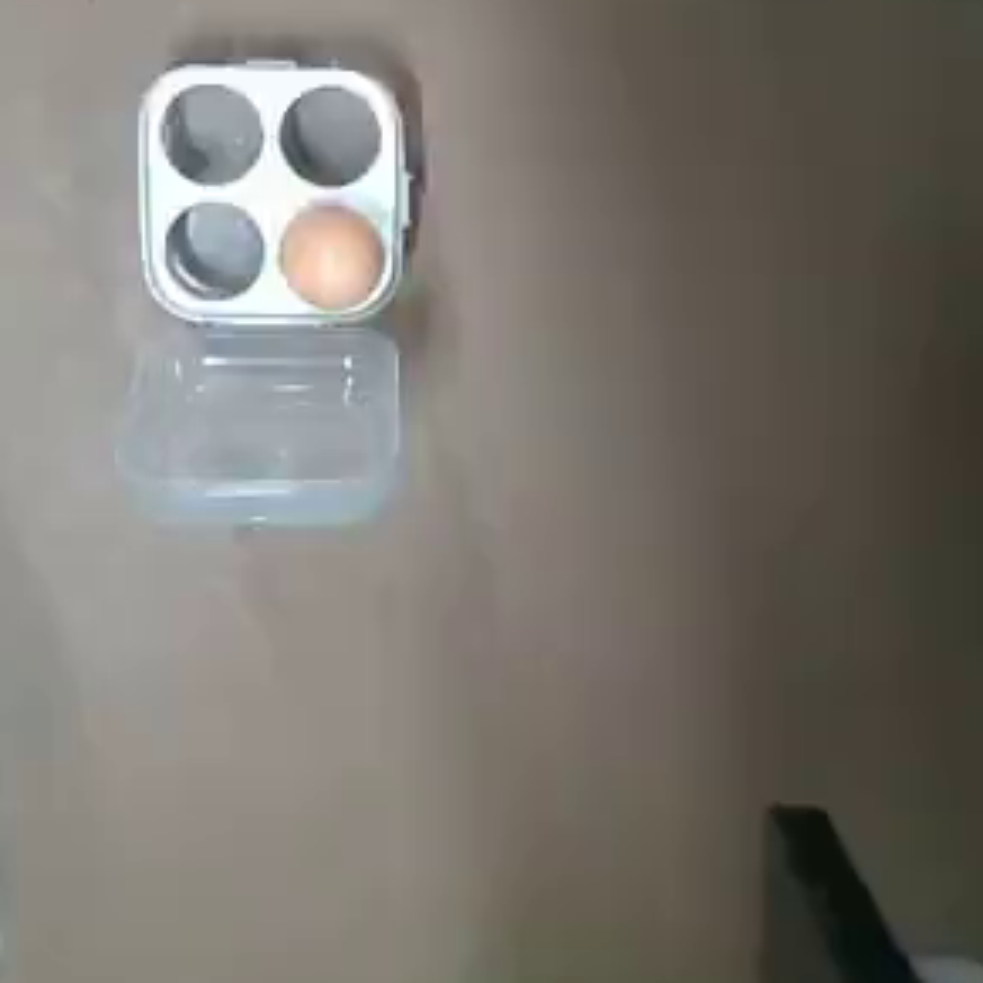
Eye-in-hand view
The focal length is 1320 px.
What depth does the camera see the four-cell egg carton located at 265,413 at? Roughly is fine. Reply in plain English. The four-cell egg carton located at 265,413 sits 51 cm from the camera.
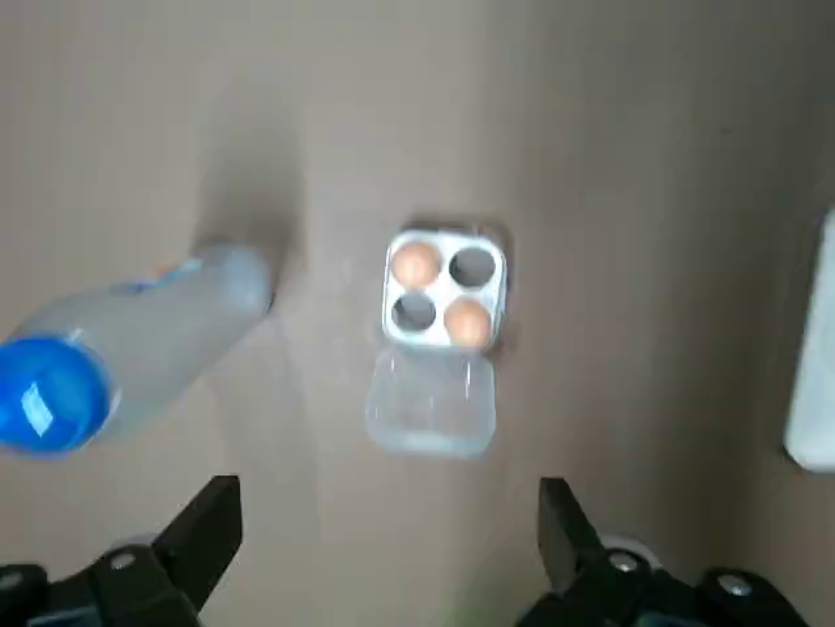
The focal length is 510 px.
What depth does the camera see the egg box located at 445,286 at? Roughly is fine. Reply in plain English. The egg box located at 445,286 sits 45 cm from the camera.
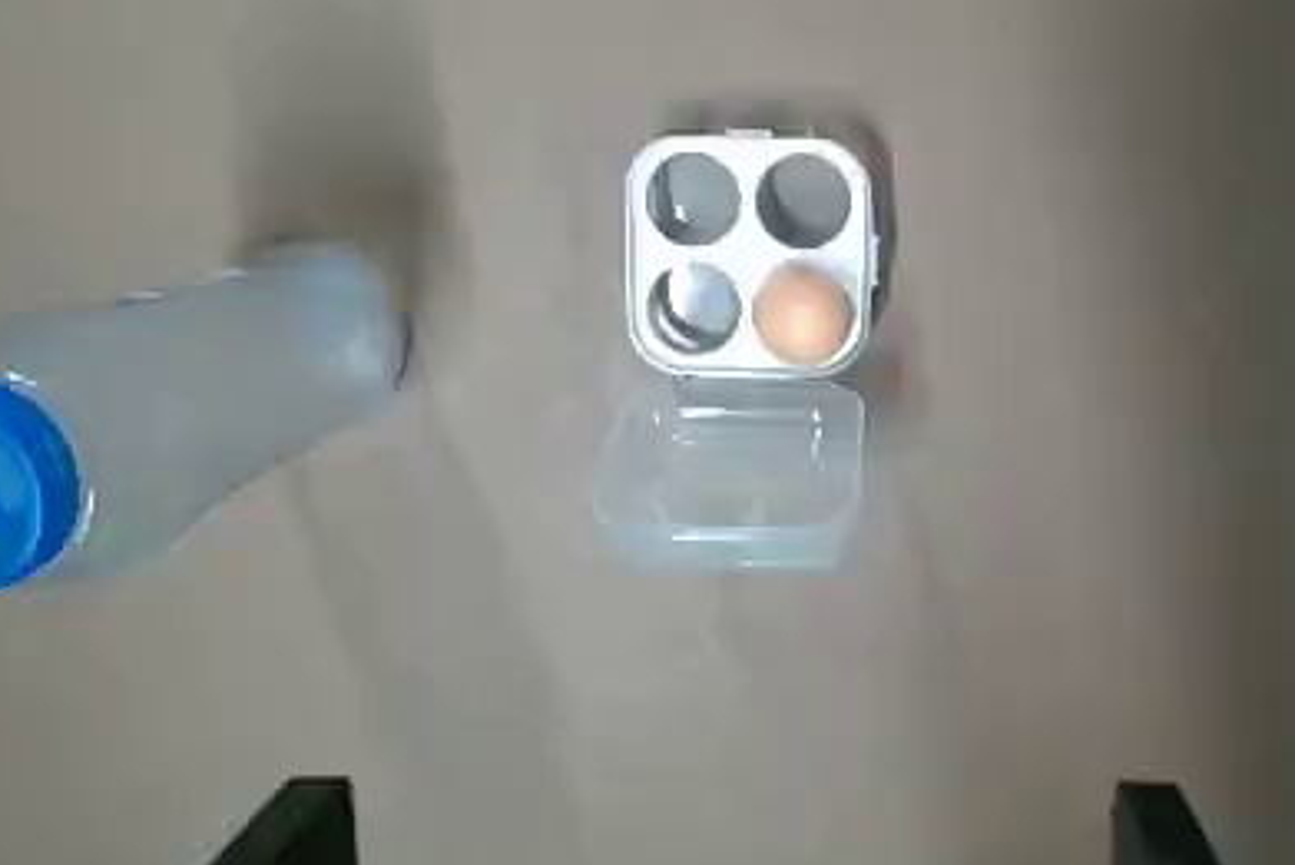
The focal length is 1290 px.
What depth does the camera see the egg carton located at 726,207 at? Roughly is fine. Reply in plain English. The egg carton located at 726,207 sits 56 cm from the camera.
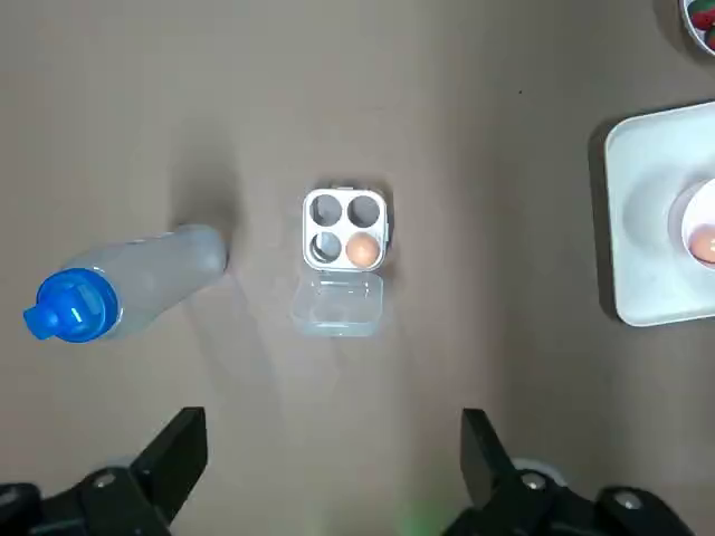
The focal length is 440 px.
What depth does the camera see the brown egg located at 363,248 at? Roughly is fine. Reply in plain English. The brown egg located at 363,248 sits 53 cm from the camera.
